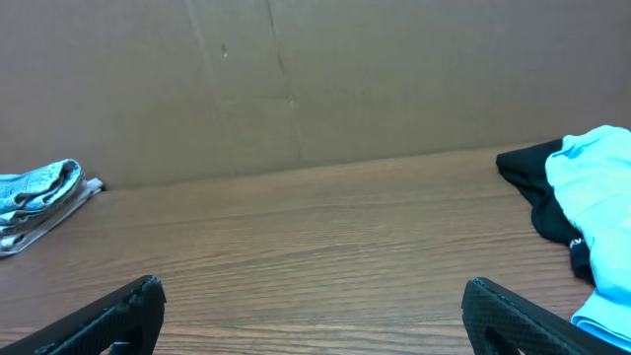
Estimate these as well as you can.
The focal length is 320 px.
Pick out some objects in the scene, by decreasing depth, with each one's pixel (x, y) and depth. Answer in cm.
- light blue cloth: [23, 197], 57.2 cm
- black cloth: [525, 169], 44.5 cm
- light blue cloth: [590, 177], 37.6 cm

